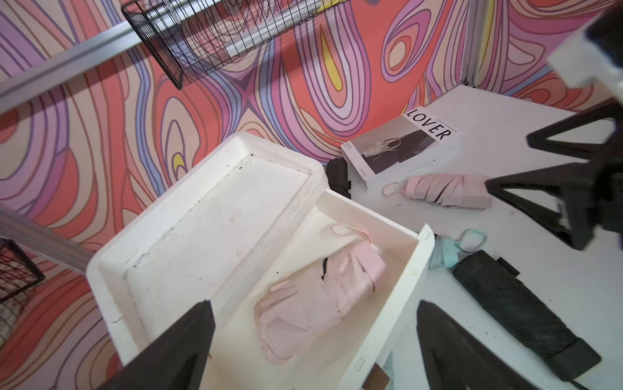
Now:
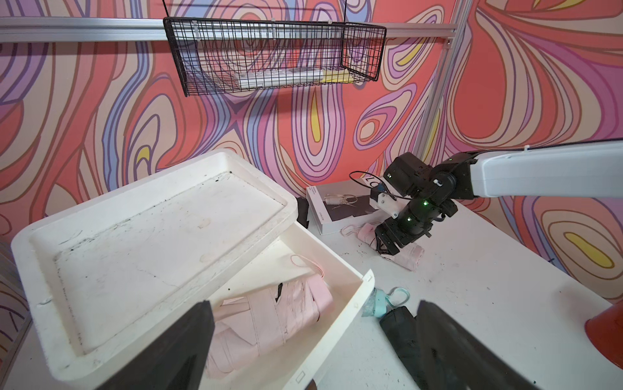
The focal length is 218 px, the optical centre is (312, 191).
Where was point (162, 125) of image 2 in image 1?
[183, 128]
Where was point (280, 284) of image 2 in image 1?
[325, 259]
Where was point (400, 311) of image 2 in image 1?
[476, 257]
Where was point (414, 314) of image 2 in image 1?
[494, 258]
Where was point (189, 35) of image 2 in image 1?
[167, 22]
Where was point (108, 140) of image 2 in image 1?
[145, 158]
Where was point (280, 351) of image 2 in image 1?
[337, 329]
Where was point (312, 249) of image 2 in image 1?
[352, 214]
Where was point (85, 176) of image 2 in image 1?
[141, 196]
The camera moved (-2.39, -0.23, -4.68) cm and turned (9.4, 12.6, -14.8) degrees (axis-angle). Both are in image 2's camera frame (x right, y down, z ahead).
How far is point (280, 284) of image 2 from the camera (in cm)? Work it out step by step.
Same point in image 1: (325, 259)
Lens distortion: small, but non-square pixels can throw off triangulation
Estimated depth ~ 29.7 cm
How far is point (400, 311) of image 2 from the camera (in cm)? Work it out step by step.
Same point in image 1: (476, 257)
Lens distortion: small, but non-square pixels can throw off triangulation
Estimated depth ~ 42.1 cm
